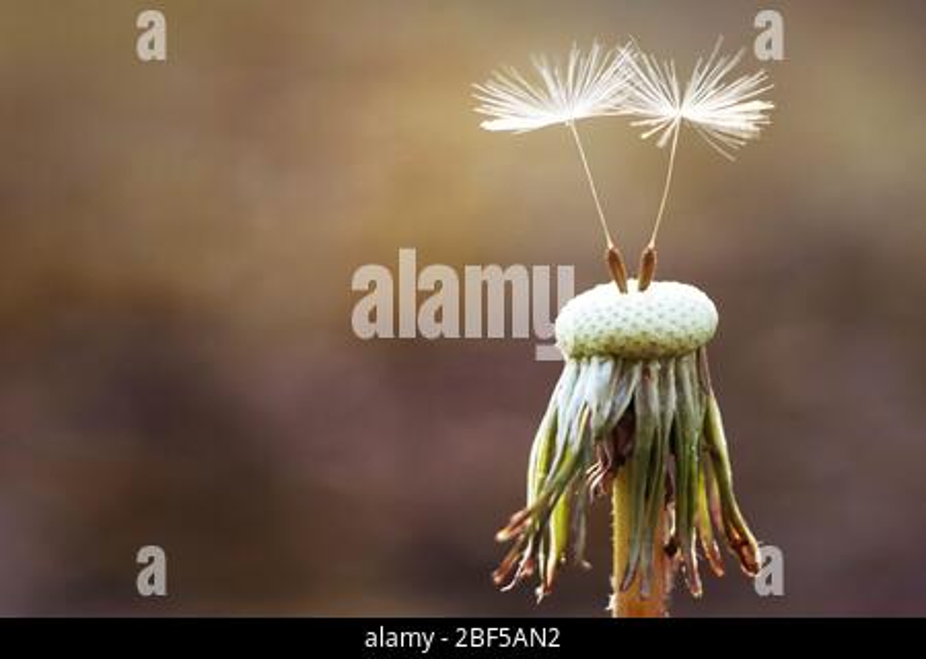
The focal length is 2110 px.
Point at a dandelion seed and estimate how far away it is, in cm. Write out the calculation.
Pixel: (562, 108)
Edges: (538, 58), (626, 289)
Apparent size = √((626 − 538)² + (289 − 58)²) = 247 px
True size ≈ 1.6 cm
Distance from the camera = focal length × true size ÷ apparent size = 2110 × 1.6 ÷ 247 = 13.7 cm
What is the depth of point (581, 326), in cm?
11.8
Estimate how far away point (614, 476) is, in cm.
12.0
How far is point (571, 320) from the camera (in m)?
0.119
